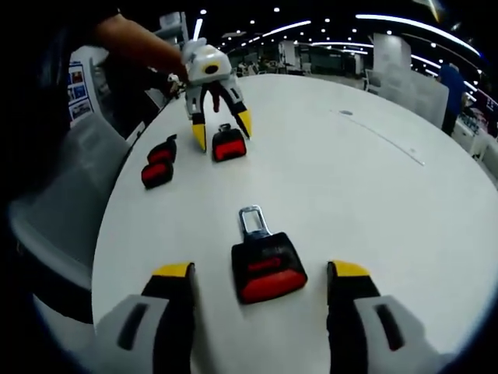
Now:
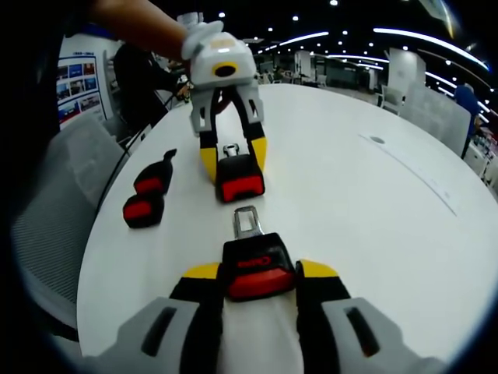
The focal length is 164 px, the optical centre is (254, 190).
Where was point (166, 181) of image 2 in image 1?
[173, 153]
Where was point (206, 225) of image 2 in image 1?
[207, 175]
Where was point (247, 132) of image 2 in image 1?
[233, 110]
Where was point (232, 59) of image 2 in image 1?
[215, 61]
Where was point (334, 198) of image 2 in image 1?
[301, 150]
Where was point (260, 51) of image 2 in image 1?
[243, 44]
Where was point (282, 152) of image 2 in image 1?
[262, 126]
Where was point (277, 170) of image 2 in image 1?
[258, 137]
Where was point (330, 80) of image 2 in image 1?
[315, 67]
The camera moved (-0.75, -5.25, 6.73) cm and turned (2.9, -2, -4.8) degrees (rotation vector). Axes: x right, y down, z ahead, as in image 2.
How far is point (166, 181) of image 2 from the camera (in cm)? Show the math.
In image 1: (173, 153)
Lens distortion: too large to triangulate
Depth: about 20.8 cm
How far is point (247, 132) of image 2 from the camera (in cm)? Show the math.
In image 1: (233, 110)
Lens distortion: too large to triangulate
Depth: about 19.8 cm
